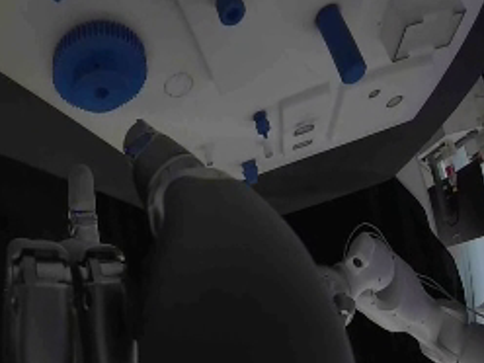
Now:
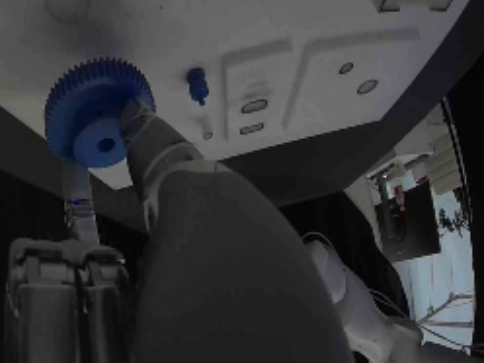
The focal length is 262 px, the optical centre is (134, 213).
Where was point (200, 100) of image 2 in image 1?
[264, 133]
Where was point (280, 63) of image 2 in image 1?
[321, 101]
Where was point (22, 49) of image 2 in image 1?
[141, 113]
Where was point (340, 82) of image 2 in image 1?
[371, 103]
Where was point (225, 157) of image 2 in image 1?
[279, 165]
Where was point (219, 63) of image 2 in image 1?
[277, 106]
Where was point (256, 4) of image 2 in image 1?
[303, 68]
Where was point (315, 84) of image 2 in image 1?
[350, 108]
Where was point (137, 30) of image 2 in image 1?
[222, 95]
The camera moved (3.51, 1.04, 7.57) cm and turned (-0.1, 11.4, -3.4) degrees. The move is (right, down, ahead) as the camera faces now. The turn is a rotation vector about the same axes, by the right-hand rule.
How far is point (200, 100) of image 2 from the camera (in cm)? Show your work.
In image 1: (264, 133)
Lens distortion: too large to triangulate
Depth by eye ≈ 18.0 cm
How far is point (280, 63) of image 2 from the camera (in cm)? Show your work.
In image 1: (321, 101)
Lens distortion: too large to triangulate
Depth by eye ≈ 16.2 cm
